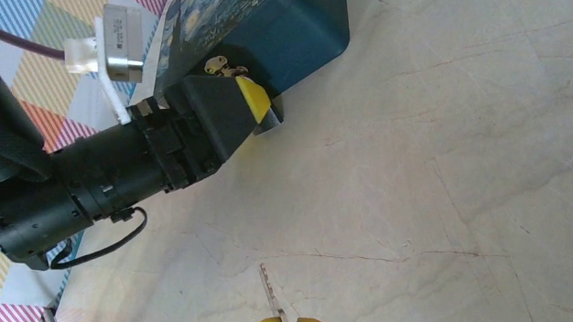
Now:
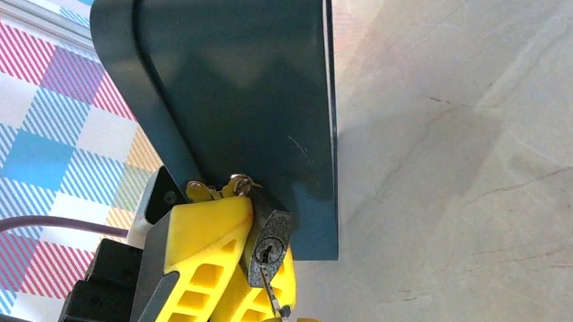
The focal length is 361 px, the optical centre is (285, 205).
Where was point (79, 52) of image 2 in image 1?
out of view
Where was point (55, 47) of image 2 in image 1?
out of view
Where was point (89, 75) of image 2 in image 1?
out of view
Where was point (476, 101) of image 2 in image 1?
[406, 7]
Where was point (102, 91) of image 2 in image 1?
out of view
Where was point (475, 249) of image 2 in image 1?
[379, 111]
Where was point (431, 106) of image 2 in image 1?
[374, 4]
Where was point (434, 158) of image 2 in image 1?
[367, 46]
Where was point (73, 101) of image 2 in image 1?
out of view
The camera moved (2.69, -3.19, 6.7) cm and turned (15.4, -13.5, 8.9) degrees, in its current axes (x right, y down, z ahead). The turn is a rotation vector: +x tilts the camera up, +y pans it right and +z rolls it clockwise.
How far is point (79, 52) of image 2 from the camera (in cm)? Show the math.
Same point in image 1: out of view, so can't triangulate
Depth by eye ≈ 67.7 cm
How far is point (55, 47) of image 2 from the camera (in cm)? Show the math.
Same point in image 1: out of view, so can't triangulate
Depth by eye ≈ 66.0 cm
